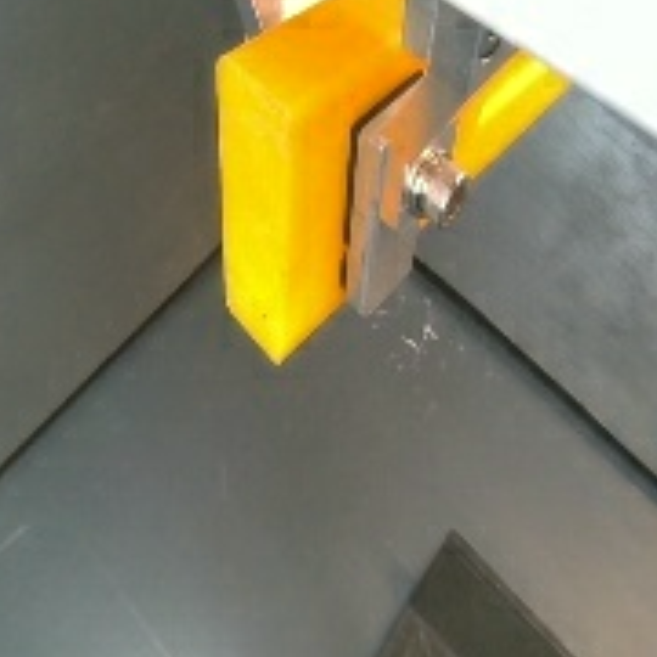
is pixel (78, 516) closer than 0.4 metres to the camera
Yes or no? Yes.
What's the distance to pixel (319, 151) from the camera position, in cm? About 11.1 centimetres.
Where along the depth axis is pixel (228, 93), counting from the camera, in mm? About 114 millimetres.
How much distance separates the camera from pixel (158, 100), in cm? About 35.5 centimetres.
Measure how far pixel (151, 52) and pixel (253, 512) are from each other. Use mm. About 219 millimetres.
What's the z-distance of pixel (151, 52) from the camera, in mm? About 349 millimetres.
